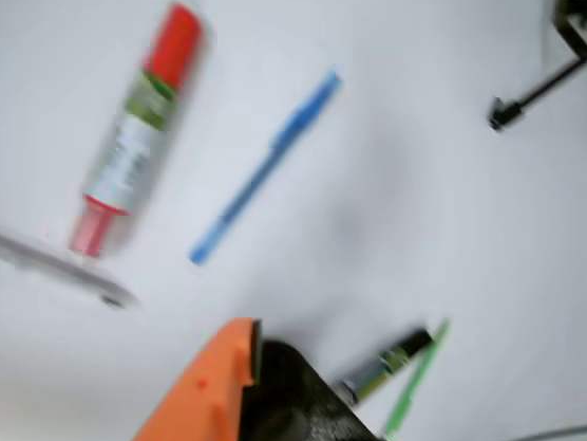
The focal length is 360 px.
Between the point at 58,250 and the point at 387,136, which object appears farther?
the point at 387,136

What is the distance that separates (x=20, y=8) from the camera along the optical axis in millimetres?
160

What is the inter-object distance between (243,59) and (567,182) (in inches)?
16.19

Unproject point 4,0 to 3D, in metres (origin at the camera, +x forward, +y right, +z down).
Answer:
(0.157, -0.124, -0.094)

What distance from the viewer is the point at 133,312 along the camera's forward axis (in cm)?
21.2

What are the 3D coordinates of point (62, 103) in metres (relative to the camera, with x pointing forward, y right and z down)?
(0.175, -0.109, -0.055)

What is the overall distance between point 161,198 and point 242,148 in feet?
0.185

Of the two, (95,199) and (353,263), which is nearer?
(95,199)

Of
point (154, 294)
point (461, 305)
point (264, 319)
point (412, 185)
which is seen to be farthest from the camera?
point (461, 305)

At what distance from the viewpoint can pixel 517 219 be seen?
38.7cm

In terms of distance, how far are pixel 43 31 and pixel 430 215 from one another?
291 millimetres

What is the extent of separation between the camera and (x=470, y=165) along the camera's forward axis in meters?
0.330

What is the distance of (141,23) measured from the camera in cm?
18.5

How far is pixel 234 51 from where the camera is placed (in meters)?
0.209

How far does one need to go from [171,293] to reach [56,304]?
0.193 feet

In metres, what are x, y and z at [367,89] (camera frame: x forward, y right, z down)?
(0.259, 0.053, -0.092)

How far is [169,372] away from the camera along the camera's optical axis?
232mm

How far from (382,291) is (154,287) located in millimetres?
190

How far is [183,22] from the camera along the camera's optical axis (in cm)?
18.0

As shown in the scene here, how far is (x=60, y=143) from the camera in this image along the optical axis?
0.178m

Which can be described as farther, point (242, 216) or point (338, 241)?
point (338, 241)

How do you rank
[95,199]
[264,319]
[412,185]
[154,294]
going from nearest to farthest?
1. [95,199]
2. [154,294]
3. [264,319]
4. [412,185]
